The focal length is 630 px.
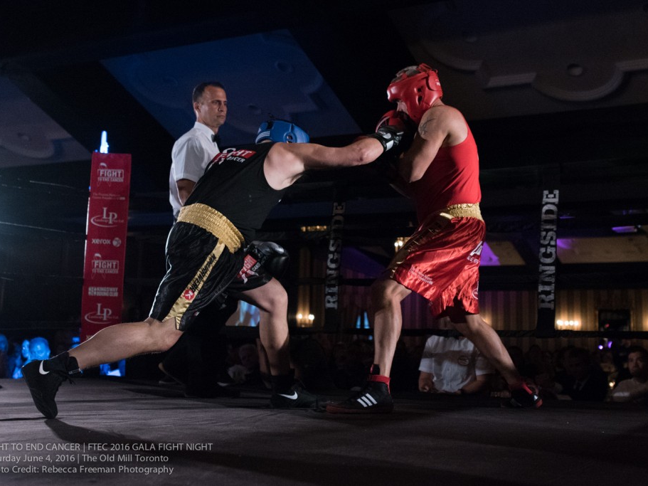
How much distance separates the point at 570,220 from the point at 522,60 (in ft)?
3.56

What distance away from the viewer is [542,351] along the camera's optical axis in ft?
19.0

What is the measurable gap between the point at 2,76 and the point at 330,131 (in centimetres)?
257

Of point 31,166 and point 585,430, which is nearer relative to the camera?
point 585,430

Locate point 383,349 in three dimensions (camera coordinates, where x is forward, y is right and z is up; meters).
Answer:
(2.24, 0.21, -0.38)

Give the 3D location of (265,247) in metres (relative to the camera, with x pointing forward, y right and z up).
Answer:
(2.50, -0.23, -0.02)

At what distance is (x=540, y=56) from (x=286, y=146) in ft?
8.34

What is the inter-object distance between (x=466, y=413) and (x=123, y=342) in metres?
1.28

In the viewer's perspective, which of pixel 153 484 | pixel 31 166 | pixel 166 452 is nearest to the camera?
pixel 153 484

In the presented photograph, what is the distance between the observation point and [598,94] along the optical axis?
408cm

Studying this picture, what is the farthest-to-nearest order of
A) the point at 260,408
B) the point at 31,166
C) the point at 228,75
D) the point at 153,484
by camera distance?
the point at 31,166
the point at 228,75
the point at 260,408
the point at 153,484

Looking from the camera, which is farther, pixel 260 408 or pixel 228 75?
pixel 228 75

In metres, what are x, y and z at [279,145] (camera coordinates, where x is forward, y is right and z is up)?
(2.13, -0.15, 0.33)

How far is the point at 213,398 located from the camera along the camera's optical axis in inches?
119

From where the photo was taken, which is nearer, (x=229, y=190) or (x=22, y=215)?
(x=229, y=190)

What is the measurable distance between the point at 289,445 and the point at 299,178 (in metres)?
1.02

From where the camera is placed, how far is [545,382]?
3834 mm

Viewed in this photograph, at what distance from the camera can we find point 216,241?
2031mm

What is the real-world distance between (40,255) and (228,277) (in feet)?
23.9

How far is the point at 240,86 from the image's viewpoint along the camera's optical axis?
4831 mm

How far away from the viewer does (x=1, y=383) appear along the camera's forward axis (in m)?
3.49

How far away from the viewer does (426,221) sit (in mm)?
2381

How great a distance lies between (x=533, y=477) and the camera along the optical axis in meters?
1.15
